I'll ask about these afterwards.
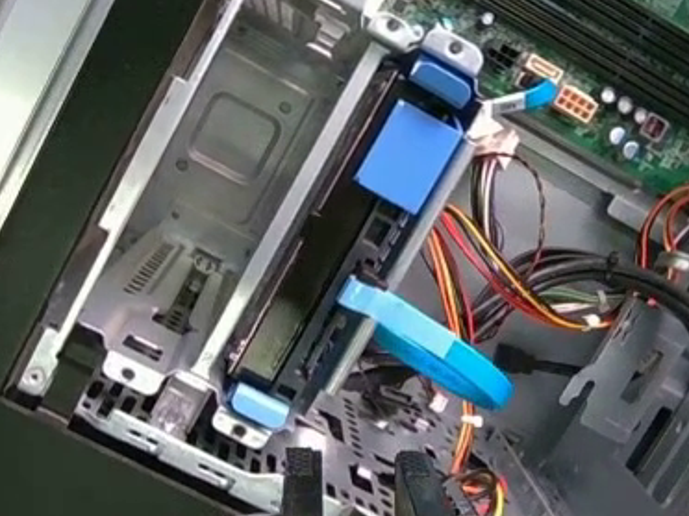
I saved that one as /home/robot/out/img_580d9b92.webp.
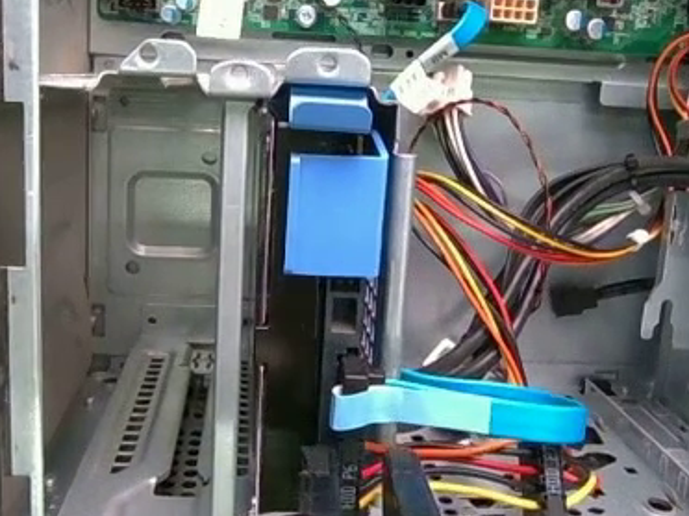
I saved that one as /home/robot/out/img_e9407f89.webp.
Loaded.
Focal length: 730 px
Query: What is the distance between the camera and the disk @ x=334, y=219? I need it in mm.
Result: 154
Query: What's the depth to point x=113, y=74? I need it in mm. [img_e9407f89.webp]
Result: 144
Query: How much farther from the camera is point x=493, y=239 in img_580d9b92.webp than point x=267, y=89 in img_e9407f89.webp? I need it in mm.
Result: 184
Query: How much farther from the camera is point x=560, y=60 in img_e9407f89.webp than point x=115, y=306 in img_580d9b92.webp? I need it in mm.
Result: 73
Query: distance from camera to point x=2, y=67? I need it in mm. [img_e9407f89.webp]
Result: 129
